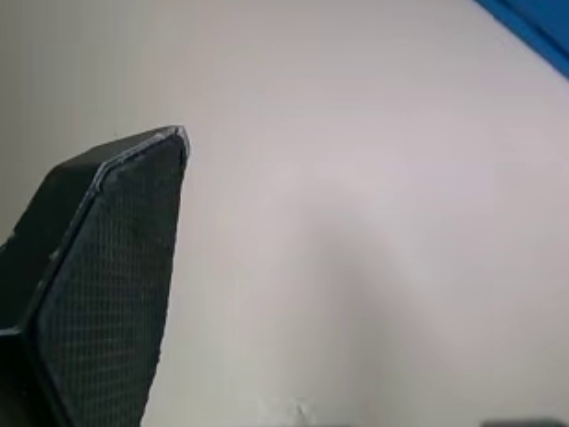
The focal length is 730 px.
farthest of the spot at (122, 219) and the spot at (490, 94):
The spot at (490, 94).
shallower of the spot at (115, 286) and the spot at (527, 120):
The spot at (115, 286).
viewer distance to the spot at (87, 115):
0.230 meters.
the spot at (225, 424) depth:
0.182 meters.
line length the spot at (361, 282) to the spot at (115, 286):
0.132 meters.
